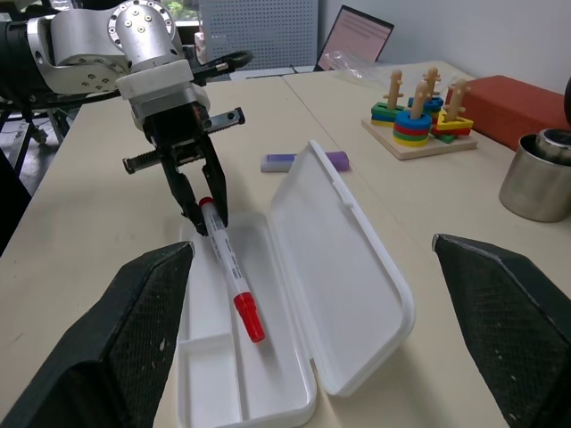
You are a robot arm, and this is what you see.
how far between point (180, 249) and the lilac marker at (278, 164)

Roughly 36.6 cm.

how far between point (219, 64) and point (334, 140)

Roughly 26.5 cm.

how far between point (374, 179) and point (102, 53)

Roughly 32.2 cm.

